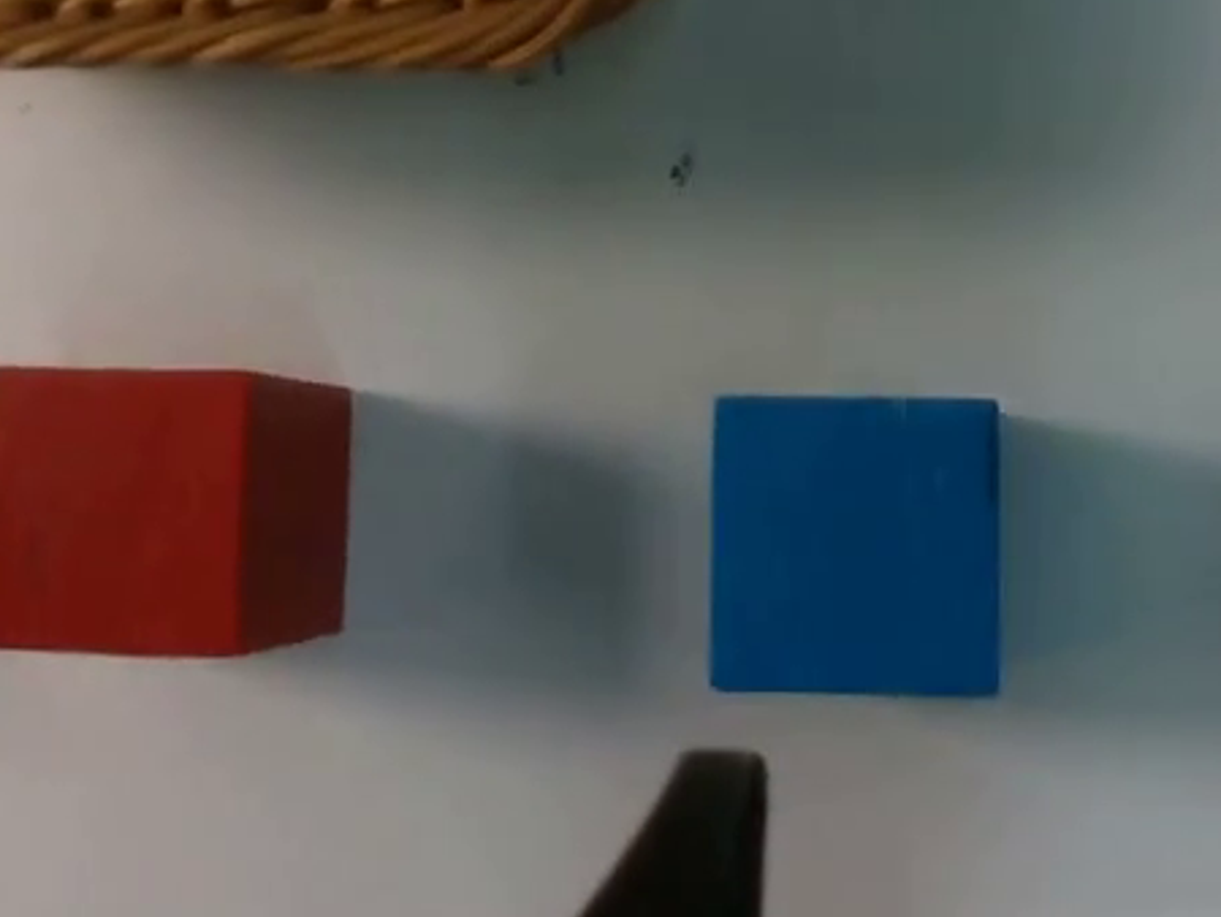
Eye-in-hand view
I'm wondering whether the blue cube is less wide than 3 cm.
Nope.
i need the depth for the blue cube
Tell me briefly.
Roughly 27.8 cm.
